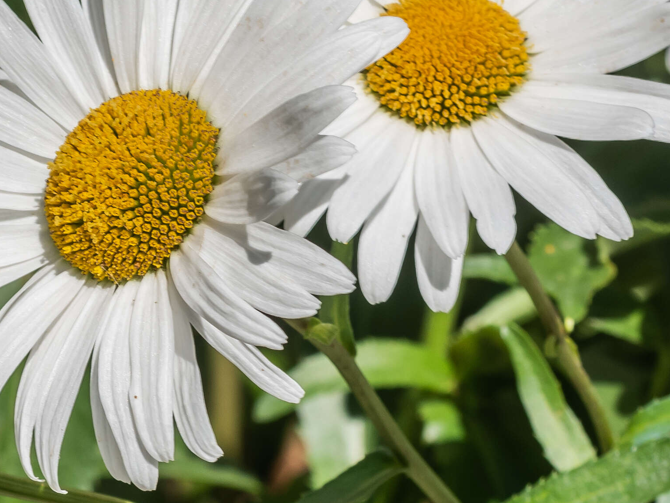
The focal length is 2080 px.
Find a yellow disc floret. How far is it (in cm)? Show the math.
Pixel: (131, 183)
Endpoints: (76, 267), (186, 97)
Apparent size = √((186 - 76)² + (267 - 97)²) = 202 px
Real size ≈ 2.3 cm
Depth = focal length · real size / apparent size = 2080 · 2.3 / 202 = 23.7 cm
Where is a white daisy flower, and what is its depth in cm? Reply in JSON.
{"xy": [141, 168], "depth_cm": 23.9}
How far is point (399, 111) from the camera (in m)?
0.246
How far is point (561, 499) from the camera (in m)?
0.255
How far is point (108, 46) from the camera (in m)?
0.251
